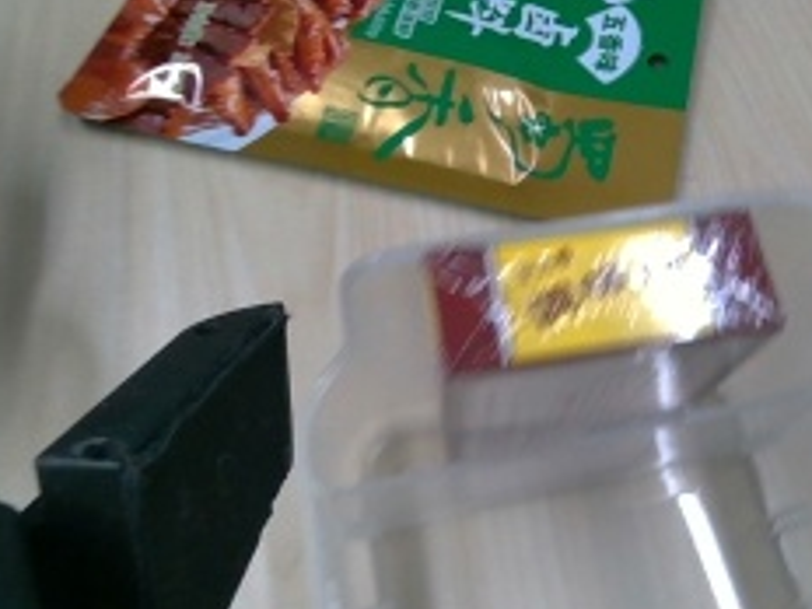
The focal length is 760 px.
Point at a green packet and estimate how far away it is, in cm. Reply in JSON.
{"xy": [407, 36], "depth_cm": 29.8}
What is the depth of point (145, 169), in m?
0.277
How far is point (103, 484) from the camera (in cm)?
6.1
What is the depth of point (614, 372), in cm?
13.4
